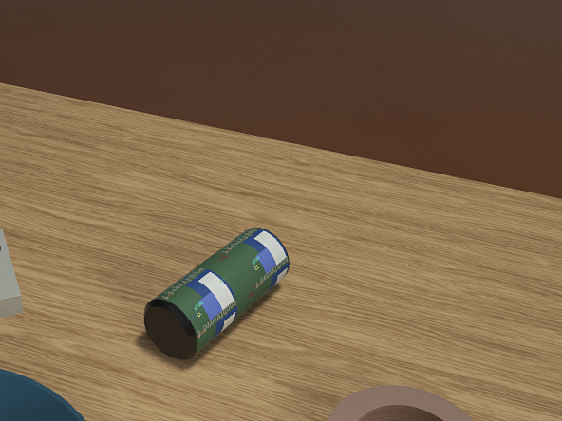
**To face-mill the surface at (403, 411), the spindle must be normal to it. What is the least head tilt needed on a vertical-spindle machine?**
90°

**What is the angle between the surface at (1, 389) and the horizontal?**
45°

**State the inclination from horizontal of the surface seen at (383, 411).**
89°

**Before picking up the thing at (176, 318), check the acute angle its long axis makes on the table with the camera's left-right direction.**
56°

